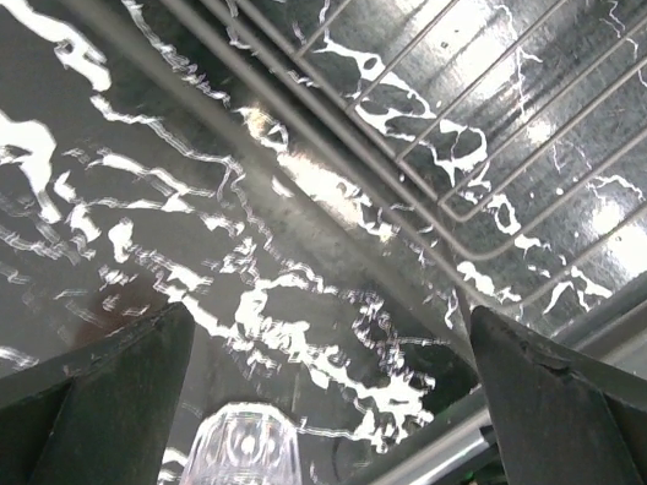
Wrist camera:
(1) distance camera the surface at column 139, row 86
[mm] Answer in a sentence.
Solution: From the look of it, the surface at column 139, row 86 is 215 millimeters from the camera.
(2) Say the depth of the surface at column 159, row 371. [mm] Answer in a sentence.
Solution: The surface at column 159, row 371 lies at roughly 120 millimeters from the camera.
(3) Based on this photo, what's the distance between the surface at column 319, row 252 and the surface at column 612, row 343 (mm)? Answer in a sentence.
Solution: The surface at column 612, row 343 lies at a distance from the surface at column 319, row 252 of about 202 millimeters.
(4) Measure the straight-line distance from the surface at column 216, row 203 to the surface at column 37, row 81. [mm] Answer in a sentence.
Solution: The distance of the surface at column 216, row 203 from the surface at column 37, row 81 is about 93 millimeters.
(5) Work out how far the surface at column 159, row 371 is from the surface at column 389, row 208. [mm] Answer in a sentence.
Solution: The direct distance between the surface at column 159, row 371 and the surface at column 389, row 208 works out to 156 millimeters.
